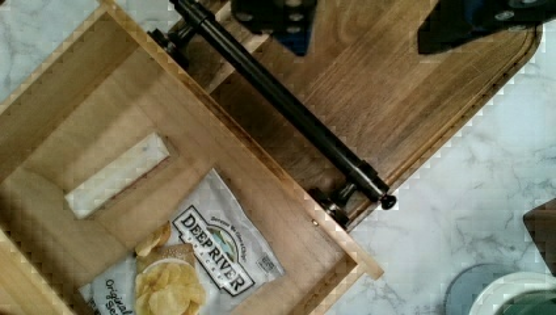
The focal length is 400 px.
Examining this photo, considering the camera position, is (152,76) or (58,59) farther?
(152,76)

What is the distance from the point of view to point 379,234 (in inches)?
17.54

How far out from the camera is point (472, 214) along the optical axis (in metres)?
0.438

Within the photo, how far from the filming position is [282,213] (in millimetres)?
434

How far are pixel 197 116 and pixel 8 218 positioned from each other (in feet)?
0.785

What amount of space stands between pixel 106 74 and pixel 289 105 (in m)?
0.219

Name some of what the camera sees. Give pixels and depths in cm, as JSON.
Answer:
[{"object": "handle", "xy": [289, 104], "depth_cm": 38.8}, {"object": "chip bag", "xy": [203, 261], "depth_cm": 40.2}, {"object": "drawer", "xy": [97, 124], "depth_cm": 45.7}, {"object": "small pale packet", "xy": [114, 173], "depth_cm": 41.4}, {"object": "dark tray", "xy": [392, 84], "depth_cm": 45.3}]

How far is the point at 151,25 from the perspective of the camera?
48.8 centimetres

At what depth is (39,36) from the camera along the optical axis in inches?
19.80

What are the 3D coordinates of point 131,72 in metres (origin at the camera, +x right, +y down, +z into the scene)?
(-0.172, -0.091, 0.458)

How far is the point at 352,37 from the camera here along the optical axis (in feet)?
1.515

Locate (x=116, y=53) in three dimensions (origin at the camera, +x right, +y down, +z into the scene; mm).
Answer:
(-182, -108, 440)

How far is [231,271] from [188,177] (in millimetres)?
112

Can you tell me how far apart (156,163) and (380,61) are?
0.268 meters

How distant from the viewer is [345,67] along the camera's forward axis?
1.507 ft

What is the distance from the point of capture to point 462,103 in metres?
0.445
